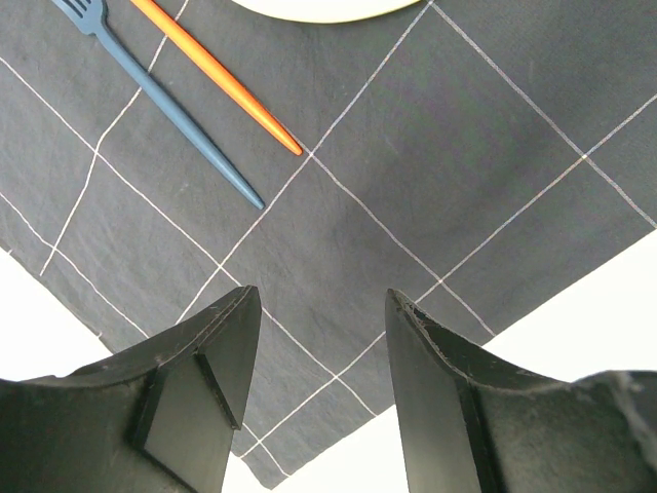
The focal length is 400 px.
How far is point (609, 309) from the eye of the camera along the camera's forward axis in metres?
0.193

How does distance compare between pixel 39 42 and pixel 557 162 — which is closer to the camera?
pixel 557 162

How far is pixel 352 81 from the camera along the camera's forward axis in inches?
7.53

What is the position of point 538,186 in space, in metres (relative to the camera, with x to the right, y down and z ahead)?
(0.095, -0.029, 0.184)

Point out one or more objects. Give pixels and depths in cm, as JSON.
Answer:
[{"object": "blue fork", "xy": [155, 92], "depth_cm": 21.6}, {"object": "orange handle", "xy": [221, 77], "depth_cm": 20.4}]

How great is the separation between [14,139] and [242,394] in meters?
0.249

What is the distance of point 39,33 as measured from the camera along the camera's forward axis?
226mm

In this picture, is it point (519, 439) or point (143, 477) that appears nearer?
point (519, 439)

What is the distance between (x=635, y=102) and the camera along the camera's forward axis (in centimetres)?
16.4

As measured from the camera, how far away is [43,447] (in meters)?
0.045

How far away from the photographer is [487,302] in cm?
20.7

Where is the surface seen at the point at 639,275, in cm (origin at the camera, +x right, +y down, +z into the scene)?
(14.2, 1.2, 18.4)

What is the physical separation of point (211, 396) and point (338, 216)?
0.136 m

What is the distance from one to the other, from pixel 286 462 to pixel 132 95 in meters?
0.254

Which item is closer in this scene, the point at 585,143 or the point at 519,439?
the point at 519,439

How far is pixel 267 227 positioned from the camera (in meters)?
0.226

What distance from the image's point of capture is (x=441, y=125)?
0.187 metres

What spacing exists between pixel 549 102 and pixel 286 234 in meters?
0.142
